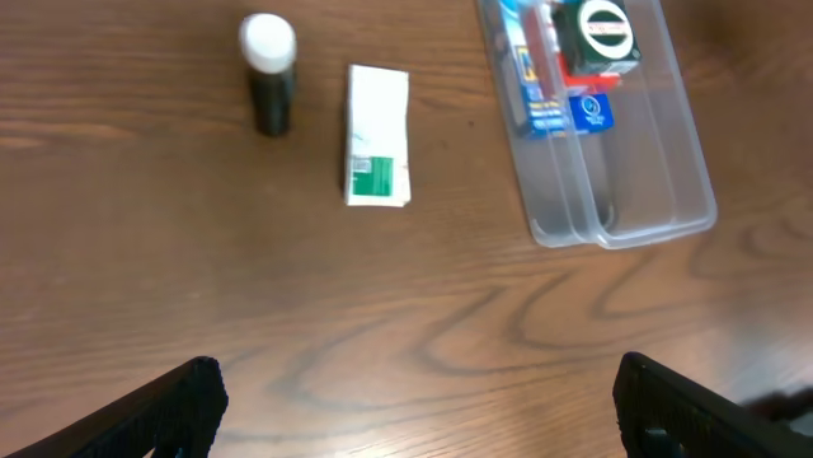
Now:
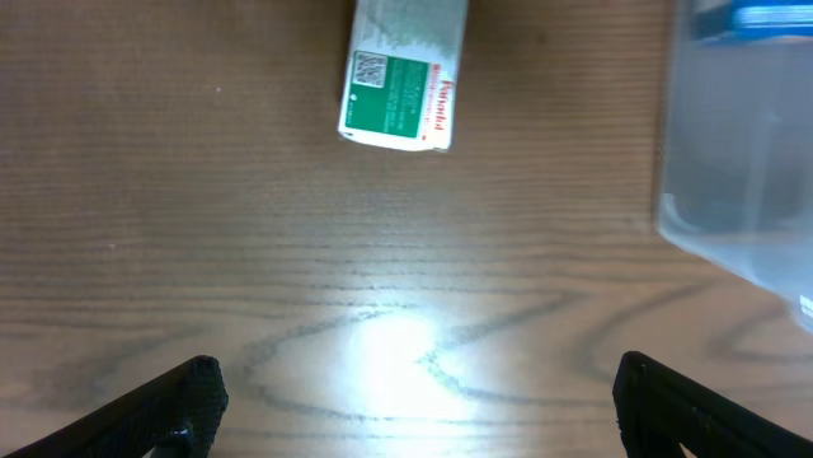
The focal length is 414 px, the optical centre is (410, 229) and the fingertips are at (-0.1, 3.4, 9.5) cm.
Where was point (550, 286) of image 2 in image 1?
[484, 285]
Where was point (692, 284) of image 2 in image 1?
[566, 271]
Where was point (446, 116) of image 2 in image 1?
[406, 183]
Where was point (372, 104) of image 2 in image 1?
[365, 181]
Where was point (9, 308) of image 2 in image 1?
[108, 357]
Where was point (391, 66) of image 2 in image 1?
[373, 161]
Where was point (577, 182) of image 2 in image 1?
[482, 219]
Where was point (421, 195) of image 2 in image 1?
[396, 236]
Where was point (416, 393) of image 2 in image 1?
[413, 379]
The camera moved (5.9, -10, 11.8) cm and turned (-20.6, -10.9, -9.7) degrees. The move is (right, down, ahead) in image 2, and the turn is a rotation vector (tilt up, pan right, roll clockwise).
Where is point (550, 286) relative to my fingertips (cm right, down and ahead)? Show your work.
Match in image 1: (484, 285)
Lens distortion: small
Without the rotation = (484, 285) rotated by (20.6, 10.9, 9.7) degrees = (573, 153)
Shift in y = 153 - 286 = -133 px
Pixels from centre = 153 - 229 = -76 px
Depth = (focal length * move down - pixels from centre * move ahead) / shift = (414 * (-10) - (-76) * 11.8) / (-133) = (-4140 - (-896.8)) / (-133) = -3243.2 / (-133) = 24.4 cm
Right of the camera = (x - centre x) * depth / focal length = (550 - 410) * 24.4 / 414 = 8.3 cm
Down from the camera = (y - centre y) * depth / focal length = (286 - 229) * 24.4 / 414 = 3.4 cm
From the fingertips = (right, down, depth) - fingertips = (8.3, 3.4, 24.4) - (-0.1, 3.4, 9.5) = (8.4, 0.0, 14.9) cm
Between the fingers? no
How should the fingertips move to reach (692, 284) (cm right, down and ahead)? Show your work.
Match in image 1: (566, 271)
Lens distortion: small
Without the rotation = (566, 271) rotated by (20.6, 10.9, 9.7) degrees = (671, 153)
Shift in y = 153 - 284 = -131 px
Pixels from centre = 153 - 229 = -76 px
Depth = (focal length * move down - pixels from centre * move ahead) / shift = (414 * (-10) - (-76) * 11.8) / (-131) = (-4140 - (-896.8)) / (-131) = -3243.2 / (-131) = 24.8 cm
Right of the camera: about 17.2 cm
Down from the camera: about 3.3 cm
From the fingertips = (right, down, depth) - fingertips = (17.2, 3.3, 24.8) - (-0.1, 3.4, 9.5) = (17.3, -0.1, 15.3) cm
Between the fingers? no
